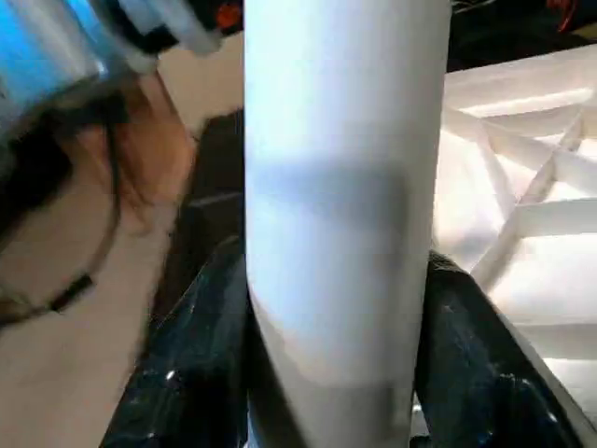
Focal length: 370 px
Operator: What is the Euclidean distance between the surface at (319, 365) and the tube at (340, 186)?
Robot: approx. 37 mm
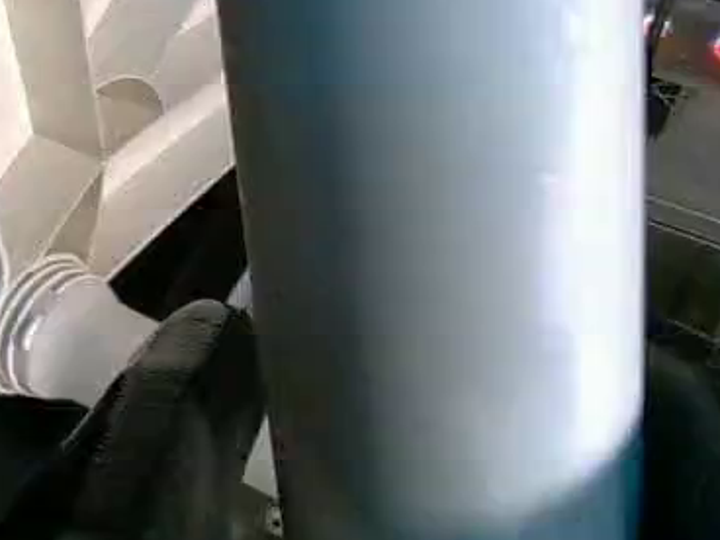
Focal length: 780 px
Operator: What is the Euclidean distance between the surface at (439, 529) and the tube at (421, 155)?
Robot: approx. 37 mm
